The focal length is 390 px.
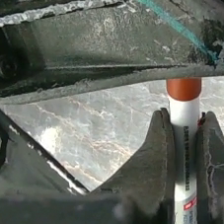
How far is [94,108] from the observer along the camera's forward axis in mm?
349

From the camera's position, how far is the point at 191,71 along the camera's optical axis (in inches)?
3.84

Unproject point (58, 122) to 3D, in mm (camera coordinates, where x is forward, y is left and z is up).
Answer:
(389, 49, -9)

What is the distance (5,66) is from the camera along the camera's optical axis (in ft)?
0.397

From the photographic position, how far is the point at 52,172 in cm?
40.5

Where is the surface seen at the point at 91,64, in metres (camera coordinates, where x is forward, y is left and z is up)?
(0.113, 0.006, 0.014)

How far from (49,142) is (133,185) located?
330 mm

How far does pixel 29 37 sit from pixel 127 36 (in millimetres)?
33

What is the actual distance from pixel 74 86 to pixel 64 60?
1.1 centimetres

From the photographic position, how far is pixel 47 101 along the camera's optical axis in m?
0.395

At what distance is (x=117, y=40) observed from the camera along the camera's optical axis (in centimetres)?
10.4

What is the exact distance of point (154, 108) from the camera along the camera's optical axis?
301mm

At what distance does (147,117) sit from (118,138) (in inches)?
1.51

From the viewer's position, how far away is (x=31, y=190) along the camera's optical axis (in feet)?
1.426

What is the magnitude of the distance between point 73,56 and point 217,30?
0.044 m

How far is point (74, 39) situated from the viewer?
11.0 cm

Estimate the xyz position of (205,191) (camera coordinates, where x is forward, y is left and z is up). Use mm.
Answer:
(76, -19, -16)

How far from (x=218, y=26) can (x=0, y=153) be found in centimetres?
39.9
